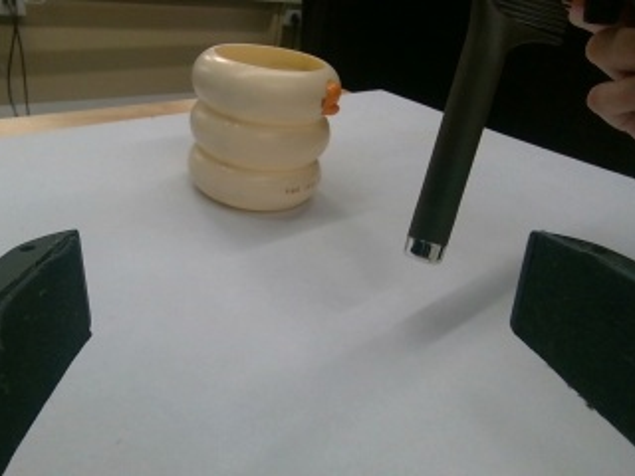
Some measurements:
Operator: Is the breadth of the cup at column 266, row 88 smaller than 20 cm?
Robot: Yes
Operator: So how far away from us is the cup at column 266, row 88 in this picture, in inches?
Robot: Estimated at 10.3 in.
